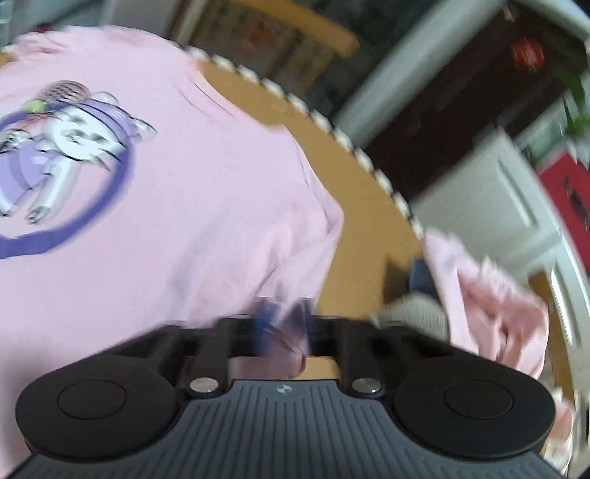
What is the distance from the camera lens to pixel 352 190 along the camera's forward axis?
315 mm

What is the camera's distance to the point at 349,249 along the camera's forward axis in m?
0.258

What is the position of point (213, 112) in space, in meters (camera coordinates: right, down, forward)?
(-0.073, -0.123, 0.239)

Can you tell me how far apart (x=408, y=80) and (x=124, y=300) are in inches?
85.56

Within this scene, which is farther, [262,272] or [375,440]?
[262,272]

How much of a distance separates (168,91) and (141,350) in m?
0.250

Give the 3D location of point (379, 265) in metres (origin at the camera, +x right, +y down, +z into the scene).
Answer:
(0.094, 0.026, 0.272)

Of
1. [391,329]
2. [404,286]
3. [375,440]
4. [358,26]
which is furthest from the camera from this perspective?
[358,26]

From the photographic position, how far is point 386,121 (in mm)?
1866

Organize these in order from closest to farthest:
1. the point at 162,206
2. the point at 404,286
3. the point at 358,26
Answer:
the point at 162,206 < the point at 404,286 < the point at 358,26

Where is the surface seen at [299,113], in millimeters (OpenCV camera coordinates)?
(16, -174, 350)

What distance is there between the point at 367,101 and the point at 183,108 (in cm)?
198.4

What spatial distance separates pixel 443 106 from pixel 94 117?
1887mm

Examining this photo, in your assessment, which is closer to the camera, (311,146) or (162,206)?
(162,206)

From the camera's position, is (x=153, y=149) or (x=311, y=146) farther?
(x=311, y=146)

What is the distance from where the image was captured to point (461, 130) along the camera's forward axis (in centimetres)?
132.0

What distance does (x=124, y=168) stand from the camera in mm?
159

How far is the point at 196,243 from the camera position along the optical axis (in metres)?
0.163

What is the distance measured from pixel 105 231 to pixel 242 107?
0.218 meters

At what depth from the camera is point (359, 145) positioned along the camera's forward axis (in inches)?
84.21

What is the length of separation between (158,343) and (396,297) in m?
0.241

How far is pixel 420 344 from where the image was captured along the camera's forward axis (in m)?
0.074

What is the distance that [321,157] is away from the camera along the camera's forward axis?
317mm
